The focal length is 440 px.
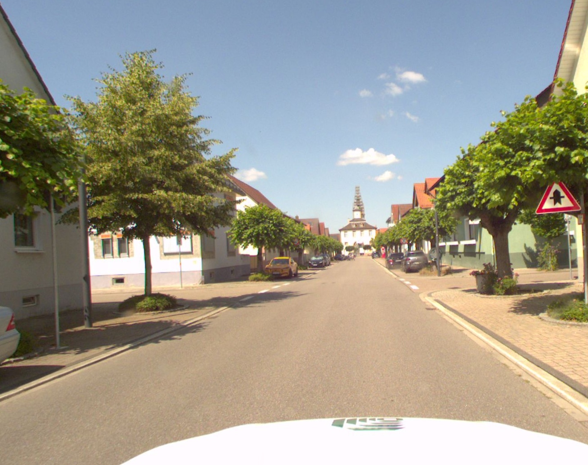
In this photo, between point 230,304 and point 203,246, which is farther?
point 203,246

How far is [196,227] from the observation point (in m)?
15.8

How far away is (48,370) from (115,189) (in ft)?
26.1

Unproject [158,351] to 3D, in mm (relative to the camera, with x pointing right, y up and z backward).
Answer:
(-2324, -2093, -8137)

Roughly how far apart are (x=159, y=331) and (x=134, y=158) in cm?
525

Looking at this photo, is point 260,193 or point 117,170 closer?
point 117,170

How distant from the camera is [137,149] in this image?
14.0 m

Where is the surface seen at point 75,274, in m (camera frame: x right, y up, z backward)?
(-7.44, -1.50, -16.64)

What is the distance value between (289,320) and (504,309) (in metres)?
5.26

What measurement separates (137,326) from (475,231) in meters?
23.3

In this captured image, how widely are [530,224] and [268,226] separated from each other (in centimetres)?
1652

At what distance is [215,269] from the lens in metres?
31.5

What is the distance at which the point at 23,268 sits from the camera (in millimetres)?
14371

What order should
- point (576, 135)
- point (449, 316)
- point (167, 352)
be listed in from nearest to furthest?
point (576, 135), point (167, 352), point (449, 316)

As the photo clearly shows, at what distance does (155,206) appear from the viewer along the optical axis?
47.5 feet

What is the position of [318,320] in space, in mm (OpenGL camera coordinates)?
(622, -2016, -10107)

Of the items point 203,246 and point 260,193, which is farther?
point 260,193

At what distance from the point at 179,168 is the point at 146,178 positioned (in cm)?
147

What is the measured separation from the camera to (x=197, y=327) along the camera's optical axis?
10.9 m

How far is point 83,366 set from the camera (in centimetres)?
739

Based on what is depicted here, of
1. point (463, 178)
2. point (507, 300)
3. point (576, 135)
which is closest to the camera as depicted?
point (576, 135)

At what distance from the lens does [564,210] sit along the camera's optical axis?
771 cm

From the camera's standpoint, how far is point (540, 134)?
690 centimetres
